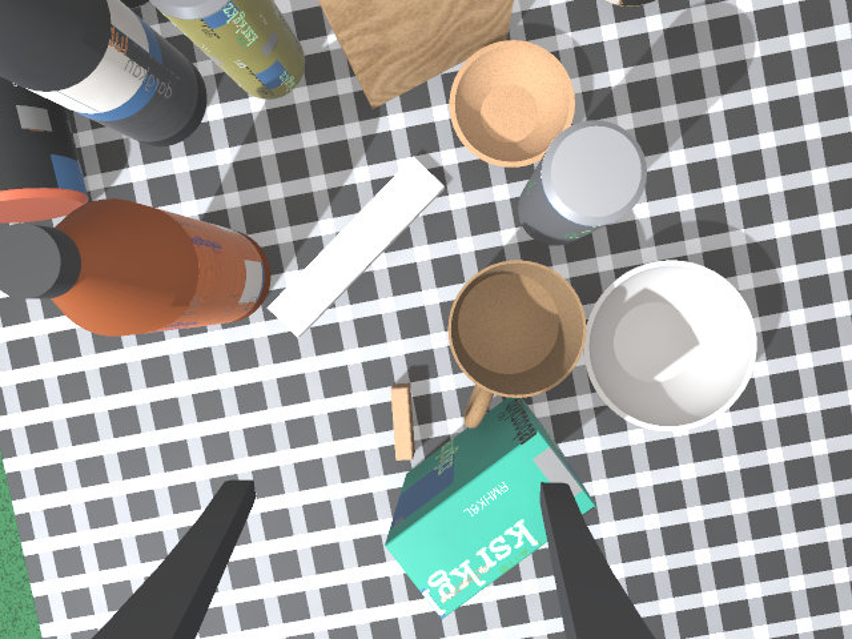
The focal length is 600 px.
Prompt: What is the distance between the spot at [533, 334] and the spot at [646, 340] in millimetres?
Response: 80

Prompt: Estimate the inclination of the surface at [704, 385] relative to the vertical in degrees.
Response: 41

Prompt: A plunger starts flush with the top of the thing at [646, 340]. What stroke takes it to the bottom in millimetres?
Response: 33

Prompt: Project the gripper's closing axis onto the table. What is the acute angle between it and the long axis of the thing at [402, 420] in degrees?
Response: 86

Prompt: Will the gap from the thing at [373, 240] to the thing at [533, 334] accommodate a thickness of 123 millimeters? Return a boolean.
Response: false

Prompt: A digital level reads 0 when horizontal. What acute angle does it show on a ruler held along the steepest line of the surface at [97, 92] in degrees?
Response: 90

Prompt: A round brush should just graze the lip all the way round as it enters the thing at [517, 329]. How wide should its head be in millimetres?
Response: 80

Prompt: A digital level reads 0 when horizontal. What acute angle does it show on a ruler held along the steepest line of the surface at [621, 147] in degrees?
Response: 0

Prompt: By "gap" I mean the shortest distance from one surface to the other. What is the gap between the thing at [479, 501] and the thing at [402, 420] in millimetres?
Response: 9

